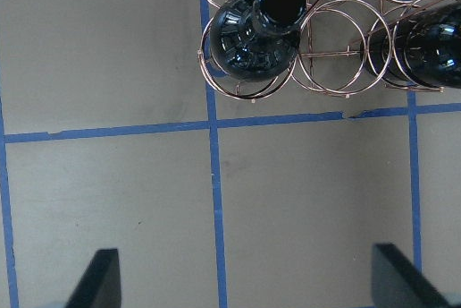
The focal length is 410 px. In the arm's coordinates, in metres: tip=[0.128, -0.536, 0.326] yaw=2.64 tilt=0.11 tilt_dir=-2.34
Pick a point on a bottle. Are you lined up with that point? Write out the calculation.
Bottle: at (256, 27)
Going straight down, the gripper lands at: (215, 157)
Error right in the picture ≈ 0.019 m
Error up in the picture ≈ 0.106 m
Picture right, in the arm's axes = (cos(yaw), sin(yaw)) = (cos(2.64), sin(2.64)) = (-0.877, 0.481)
Picture up, in the arm's axes = (-sin(yaw), cos(yaw)) = (-0.481, -0.877)
Move = error right × picture right + error up × picture up = 0.019 × (-0.877, 0.481) + 0.106 × (-0.481, -0.877) = (-0.068, -0.084) m
Target = tip + move = (0.128, -0.536) + (-0.068, -0.084) = (0.060, -0.620) m
Distance to move = √((-0.068)² + (-0.084)²) = 0.108 m
Lined up (within 0.02 m)? 0.108 ≥ 0.02, so no
